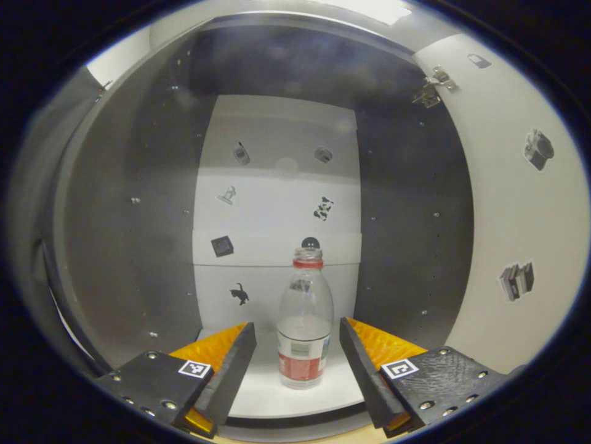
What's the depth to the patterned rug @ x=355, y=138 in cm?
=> Patterned rug not visible
